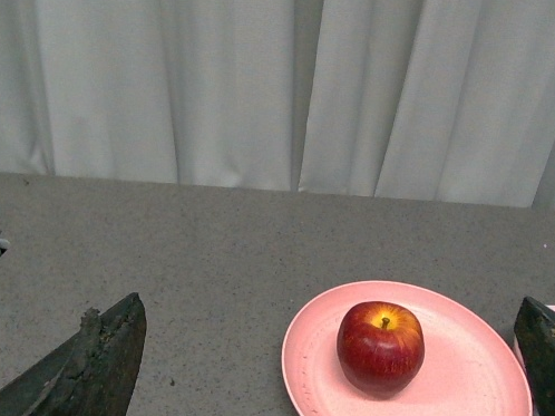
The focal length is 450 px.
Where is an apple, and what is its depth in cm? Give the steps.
Location: (379, 344)
Opposite edges: (380, 301), (380, 396)
Apparent size = 396 - 301 = 95 px
Physical size ≈ 8.3 cm
Depth = focal length * physical size / apparent size = 450 * 8.3 / 95 = 39.3 cm
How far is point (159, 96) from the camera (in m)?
0.654
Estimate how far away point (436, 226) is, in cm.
67.4
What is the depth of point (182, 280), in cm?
53.6
